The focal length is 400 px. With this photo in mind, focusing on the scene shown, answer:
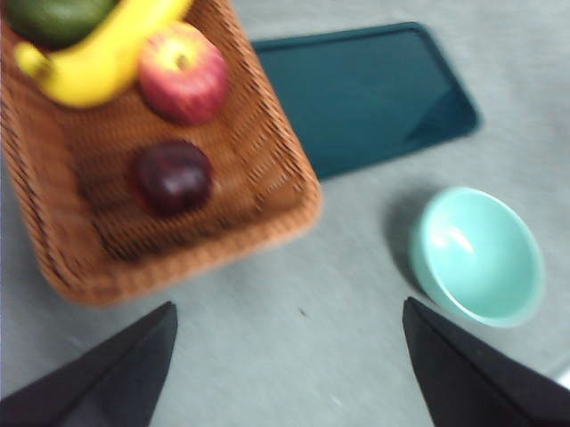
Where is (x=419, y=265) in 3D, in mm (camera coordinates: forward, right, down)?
(356, 113, 45)

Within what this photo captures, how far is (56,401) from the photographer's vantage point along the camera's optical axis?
73mm

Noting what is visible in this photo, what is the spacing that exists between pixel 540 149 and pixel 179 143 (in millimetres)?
451

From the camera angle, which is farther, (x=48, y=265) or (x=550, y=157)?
(x=550, y=157)

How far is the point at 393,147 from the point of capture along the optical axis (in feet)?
1.422

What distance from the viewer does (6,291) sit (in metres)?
0.285

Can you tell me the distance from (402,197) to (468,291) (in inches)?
4.42

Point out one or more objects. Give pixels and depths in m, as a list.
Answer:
- green fruit (54, 17): 0.311 m
- banana (98, 54): 0.310 m
- dark flat tray (365, 93): 0.450 m
- red apple (182, 73): 0.304 m
- teal bowl (479, 256): 0.415 m
- brown wicker basket (275, 168): 0.338 m

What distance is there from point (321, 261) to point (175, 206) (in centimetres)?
14.3

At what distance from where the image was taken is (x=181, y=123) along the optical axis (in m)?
0.357

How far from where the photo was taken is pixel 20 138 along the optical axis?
26.0 centimetres

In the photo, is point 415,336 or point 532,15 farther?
point 532,15

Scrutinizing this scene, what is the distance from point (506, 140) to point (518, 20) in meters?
0.232

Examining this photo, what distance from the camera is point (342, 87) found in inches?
17.42

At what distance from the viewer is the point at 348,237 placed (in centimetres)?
38.4

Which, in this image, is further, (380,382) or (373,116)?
(373,116)

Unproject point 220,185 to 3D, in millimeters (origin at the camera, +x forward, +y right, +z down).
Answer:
(352, -62, -25)

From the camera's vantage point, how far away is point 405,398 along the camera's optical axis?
34.6cm
